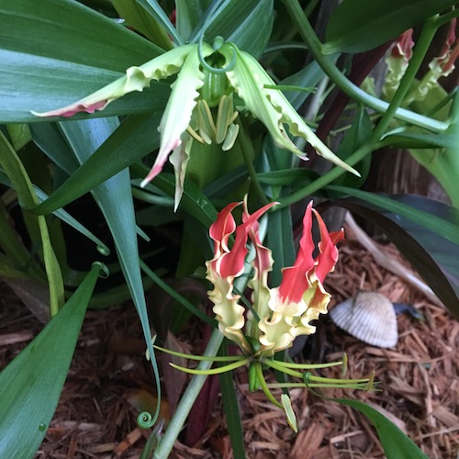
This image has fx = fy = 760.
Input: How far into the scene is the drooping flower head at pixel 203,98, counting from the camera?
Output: Close to 33.0cm.
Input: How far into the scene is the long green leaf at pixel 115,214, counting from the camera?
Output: Close to 40.0cm.
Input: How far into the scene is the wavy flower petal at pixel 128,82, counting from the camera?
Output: Close to 29.9cm.
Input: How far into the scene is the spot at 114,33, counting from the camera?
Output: Close to 33.7cm.
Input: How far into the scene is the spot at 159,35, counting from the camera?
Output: Close to 38.7cm.
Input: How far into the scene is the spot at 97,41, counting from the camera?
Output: Close to 33.6cm.
